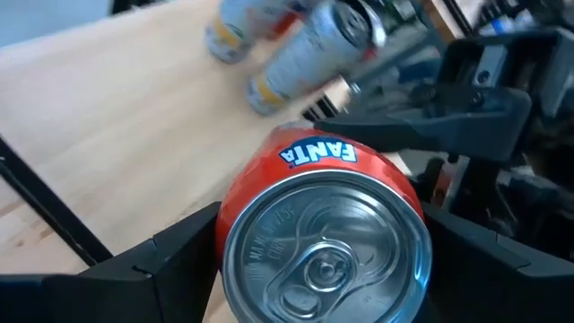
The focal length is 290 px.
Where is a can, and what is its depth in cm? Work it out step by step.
Position in the image: (324, 242)
Edge pixels: (217, 223), (424, 223)
Size in the image = 424 - 217 = 207 px
Physical size ≈ 5.7 cm
Distance from the camera = focal length * physical size / size in the image = 290 * 5.7 / 207 = 8.0 cm
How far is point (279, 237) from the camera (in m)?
0.078
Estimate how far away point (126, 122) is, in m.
0.274
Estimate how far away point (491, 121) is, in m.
0.127
